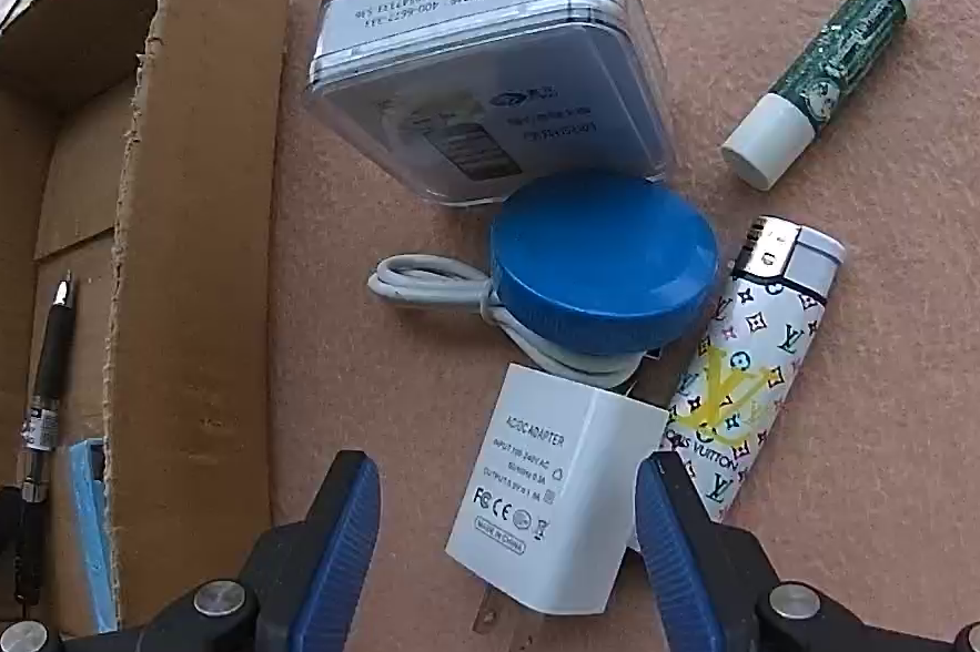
Turn the photo upside down with a half-turn. Is the lip balm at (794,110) then to the left or right of the white charger?
left

Pushing the lip balm in a straight line until it touches the white charger: which way does the lip balm travel in the camera's view, left or right?
left

